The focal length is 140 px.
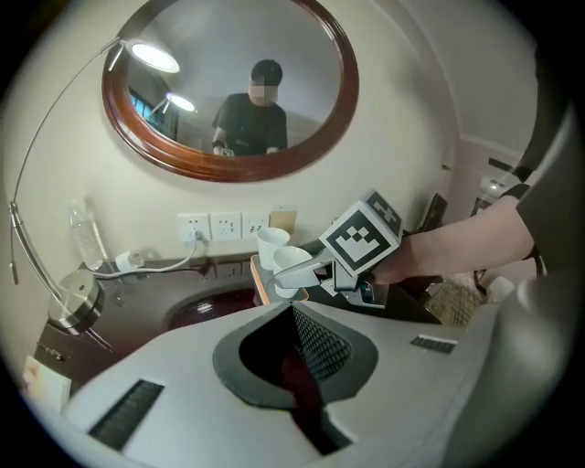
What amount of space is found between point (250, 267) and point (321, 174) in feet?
1.298

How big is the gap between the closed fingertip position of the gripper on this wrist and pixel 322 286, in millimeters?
310

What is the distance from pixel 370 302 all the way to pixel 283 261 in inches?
7.16

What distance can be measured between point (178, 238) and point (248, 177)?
279 millimetres

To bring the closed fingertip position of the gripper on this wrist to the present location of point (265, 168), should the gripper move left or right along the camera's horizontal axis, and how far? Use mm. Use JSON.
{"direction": "left", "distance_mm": 74}

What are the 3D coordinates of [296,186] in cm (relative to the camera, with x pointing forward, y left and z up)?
(45.6, -2.5, 15.1)

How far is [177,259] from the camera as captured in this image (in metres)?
0.375

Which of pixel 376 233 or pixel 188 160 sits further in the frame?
pixel 188 160

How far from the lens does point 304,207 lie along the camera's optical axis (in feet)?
1.663

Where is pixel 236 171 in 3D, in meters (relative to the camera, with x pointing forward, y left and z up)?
(0.331, 0.138, 0.157)

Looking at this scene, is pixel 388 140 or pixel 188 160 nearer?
pixel 188 160

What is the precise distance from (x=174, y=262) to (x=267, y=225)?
0.333 meters

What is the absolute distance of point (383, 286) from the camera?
193mm

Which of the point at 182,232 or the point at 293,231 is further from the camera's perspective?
the point at 293,231

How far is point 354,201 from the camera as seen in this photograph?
0.611 metres

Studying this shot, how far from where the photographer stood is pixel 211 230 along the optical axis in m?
0.389

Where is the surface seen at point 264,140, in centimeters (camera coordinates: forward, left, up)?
(33.4, 6.7, 24.9)

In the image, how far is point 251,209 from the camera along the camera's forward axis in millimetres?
425

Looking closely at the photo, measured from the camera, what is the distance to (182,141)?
0.249 metres

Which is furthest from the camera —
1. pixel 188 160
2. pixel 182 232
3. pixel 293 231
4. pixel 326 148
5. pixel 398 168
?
pixel 398 168

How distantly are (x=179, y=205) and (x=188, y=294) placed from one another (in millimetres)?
321

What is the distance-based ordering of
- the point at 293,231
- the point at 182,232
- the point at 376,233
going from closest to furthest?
the point at 376,233
the point at 182,232
the point at 293,231

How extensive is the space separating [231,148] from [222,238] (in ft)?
0.873

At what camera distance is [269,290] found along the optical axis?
0.301m

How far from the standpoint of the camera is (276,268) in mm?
255

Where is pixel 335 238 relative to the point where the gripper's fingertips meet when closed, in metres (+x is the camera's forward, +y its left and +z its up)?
(0.041, -0.045, 0.045)

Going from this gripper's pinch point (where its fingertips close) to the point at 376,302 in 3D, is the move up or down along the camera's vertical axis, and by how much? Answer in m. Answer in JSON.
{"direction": "down", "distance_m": 0.054}
